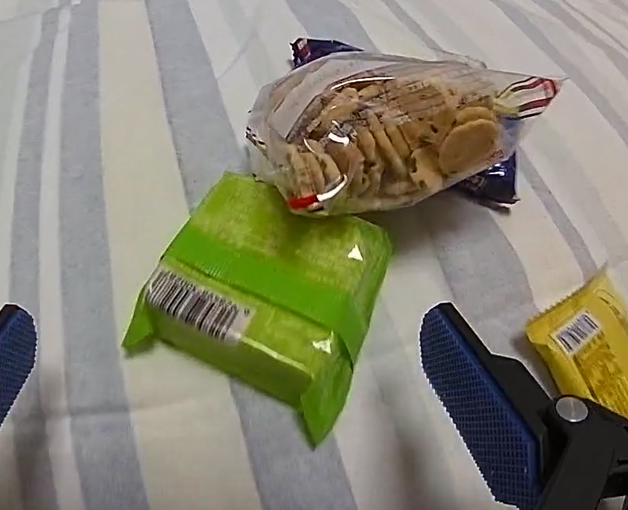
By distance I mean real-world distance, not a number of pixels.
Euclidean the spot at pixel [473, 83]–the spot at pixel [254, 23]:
160mm.
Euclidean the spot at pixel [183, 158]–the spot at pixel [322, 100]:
79mm.
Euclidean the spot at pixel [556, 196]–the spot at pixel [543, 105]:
82mm.
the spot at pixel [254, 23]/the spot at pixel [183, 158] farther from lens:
The spot at pixel [254, 23].
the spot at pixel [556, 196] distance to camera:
206mm.
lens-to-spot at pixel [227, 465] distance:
130mm.
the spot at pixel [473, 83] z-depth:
143mm.
